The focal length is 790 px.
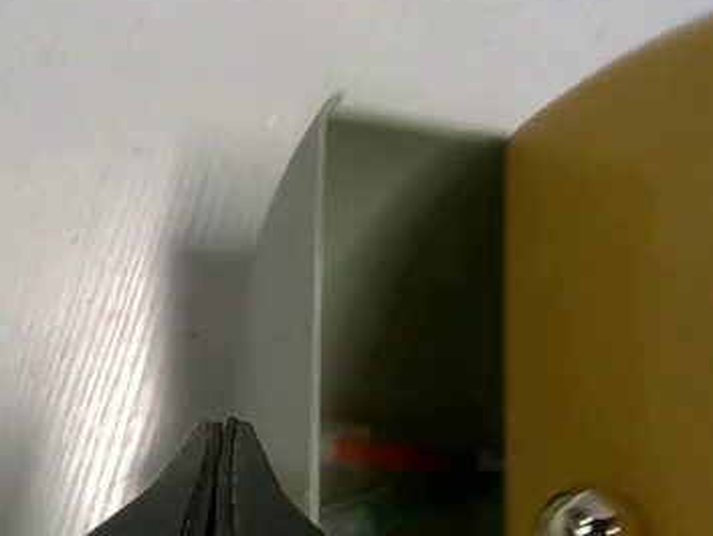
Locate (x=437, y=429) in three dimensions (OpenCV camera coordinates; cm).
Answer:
(2.9, 6.0, 29.3)

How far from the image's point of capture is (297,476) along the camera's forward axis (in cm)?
19.5

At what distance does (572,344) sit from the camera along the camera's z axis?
0.200 meters

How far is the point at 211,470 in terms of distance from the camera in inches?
4.46

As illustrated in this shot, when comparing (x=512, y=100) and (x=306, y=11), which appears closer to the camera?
(x=306, y=11)

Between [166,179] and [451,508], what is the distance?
16.1cm

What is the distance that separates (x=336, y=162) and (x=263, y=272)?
0.040 m

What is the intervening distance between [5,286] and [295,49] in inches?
5.85

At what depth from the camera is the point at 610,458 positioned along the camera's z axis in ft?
0.603

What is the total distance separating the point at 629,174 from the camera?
19.2 cm

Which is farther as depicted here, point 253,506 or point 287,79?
point 287,79

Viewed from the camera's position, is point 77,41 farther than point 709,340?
Yes

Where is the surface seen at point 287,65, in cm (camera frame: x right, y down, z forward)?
(-2.8, -8.0, 32.3)

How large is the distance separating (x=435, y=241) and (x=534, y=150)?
0.156 feet

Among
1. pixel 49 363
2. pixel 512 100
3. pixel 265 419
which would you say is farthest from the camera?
pixel 512 100

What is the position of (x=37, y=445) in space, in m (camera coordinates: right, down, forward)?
(-0.107, 0.059, 0.251)

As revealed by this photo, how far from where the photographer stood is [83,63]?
28.5 cm

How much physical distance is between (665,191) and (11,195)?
0.202 m

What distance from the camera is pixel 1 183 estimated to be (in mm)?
263

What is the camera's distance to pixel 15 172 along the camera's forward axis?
0.266 m

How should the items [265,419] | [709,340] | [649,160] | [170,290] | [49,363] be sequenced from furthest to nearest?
[170,290], [49,363], [265,419], [649,160], [709,340]

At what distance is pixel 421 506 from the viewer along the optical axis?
287mm

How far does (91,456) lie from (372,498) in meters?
0.100
